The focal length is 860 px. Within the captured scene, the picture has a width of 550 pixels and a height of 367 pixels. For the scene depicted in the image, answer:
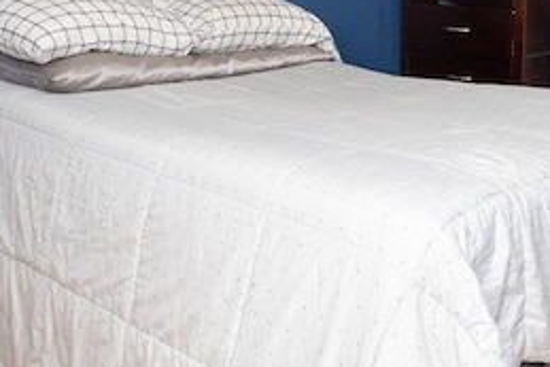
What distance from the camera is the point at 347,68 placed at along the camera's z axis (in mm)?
2975

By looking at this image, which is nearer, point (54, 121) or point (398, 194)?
point (398, 194)

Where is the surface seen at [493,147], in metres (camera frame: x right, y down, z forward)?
(0.47, -0.08, 1.82)

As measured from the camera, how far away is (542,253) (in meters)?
1.68

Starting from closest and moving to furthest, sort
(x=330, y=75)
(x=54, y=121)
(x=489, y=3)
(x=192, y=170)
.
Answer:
(x=192, y=170)
(x=54, y=121)
(x=330, y=75)
(x=489, y=3)

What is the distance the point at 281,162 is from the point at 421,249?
407mm

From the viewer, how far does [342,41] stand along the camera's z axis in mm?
4069

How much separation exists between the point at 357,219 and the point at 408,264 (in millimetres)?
135

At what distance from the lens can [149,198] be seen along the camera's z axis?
1970 millimetres

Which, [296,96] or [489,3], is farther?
[489,3]

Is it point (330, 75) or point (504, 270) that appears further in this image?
point (330, 75)

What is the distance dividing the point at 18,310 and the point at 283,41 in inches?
48.4

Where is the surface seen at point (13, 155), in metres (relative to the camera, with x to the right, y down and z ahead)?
(-0.70, -0.08, 2.42)

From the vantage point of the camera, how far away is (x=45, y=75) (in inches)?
97.4

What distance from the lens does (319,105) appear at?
7.66 feet

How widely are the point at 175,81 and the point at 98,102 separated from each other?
0.34 meters

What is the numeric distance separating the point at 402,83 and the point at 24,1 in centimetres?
117

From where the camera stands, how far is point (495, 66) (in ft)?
12.5

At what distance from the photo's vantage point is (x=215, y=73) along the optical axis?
9.09ft

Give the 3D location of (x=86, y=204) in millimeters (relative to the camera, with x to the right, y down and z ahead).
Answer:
(-451, 46, 2152)

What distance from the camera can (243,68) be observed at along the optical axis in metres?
2.84

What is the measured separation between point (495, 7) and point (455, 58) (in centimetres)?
33

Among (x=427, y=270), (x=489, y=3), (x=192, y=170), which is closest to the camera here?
(x=427, y=270)
